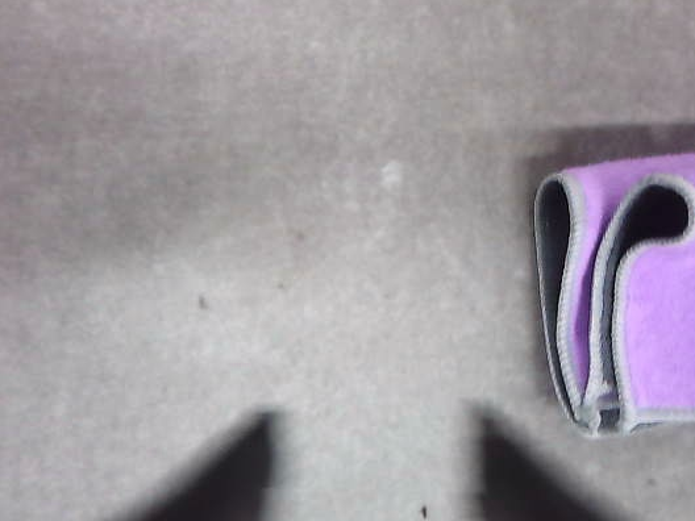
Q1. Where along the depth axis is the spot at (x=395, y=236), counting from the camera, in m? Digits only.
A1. 0.236

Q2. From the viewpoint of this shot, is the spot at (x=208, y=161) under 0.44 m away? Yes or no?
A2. yes

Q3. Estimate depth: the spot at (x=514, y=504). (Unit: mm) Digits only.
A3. 86

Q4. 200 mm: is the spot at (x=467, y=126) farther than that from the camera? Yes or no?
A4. yes

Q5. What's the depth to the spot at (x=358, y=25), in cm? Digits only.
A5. 23.0

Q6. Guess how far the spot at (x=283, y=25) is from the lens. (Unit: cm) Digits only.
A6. 22.3

